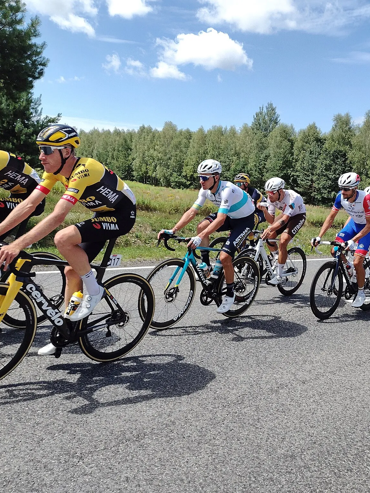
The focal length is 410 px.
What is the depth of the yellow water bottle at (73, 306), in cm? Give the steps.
Edges: (80, 291), (66, 318)
Real span ≈ 29.5 cm
Span in pixels = sqrt((80 - 66)^2 + (318 - 291)^2) = 30 px
Depth = focal length * real span / span in pixels = 410 * 29.5 / 30 = 403.2 cm
